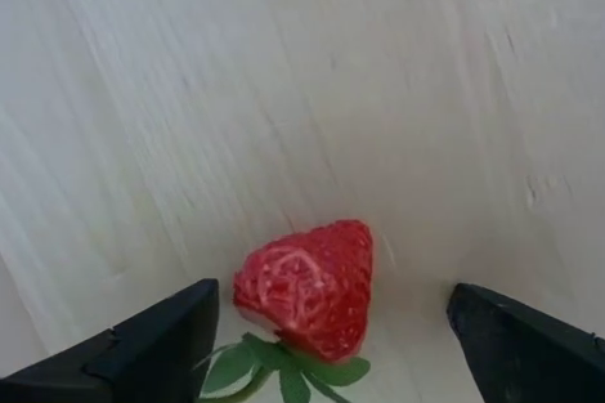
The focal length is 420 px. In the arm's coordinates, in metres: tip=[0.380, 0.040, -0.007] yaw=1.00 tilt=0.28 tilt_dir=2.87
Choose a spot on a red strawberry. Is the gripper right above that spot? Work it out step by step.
Red strawberry: at (303, 278)
Going straight down, the gripper lands at: (341, 298)
Error right in the image: about -0.008 m
Error up in the image: about 0.010 m
Image right, in the arm's axes = (cos(yaw), sin(yaw)) = (cos(1.00), sin(1.00)) = (0.540, 0.841)
Image up, in the arm's axes = (-sin(yaw), cos(yaw)) = (-0.841, 0.540)
Move = error right * image right + error up * image up = -0.008 * (0.540, 0.841) + 0.010 * (-0.841, 0.540) = (-0.013, -0.001) m
Goal = tip + move = (0.380, 0.040) + (-0.013, -0.001) = (0.367, 0.039) m
Length of the move = sqrt((-0.013)^2 + (-0.001)^2) = 0.013 m
Lined up (within 0.02 m)? 0.013 < 0.02, so yes
